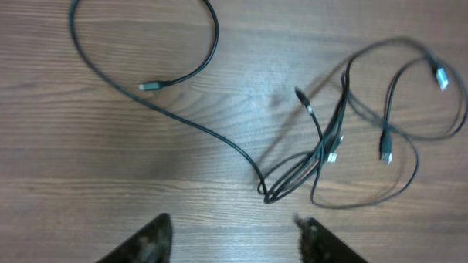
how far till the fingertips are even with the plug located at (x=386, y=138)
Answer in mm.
About 271 mm
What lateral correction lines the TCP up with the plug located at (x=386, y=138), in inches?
8.8 in to the right
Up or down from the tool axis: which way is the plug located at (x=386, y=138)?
Down
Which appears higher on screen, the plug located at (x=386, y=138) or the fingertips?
The plug located at (x=386, y=138)
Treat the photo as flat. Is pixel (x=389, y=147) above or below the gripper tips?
Above
